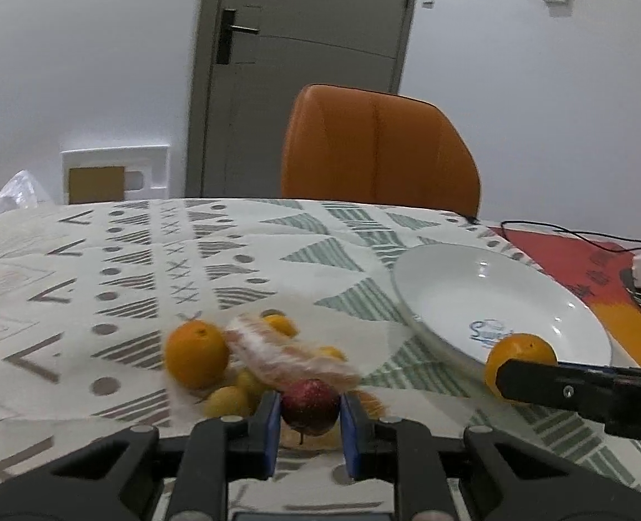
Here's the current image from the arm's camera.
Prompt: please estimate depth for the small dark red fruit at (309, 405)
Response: 13 centimeters

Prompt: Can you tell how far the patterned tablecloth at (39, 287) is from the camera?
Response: 29 centimeters

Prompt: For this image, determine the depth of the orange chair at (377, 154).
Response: 87 centimeters

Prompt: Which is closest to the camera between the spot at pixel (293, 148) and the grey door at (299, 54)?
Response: the spot at pixel (293, 148)

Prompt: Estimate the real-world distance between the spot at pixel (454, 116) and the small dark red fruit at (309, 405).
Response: 150 centimeters

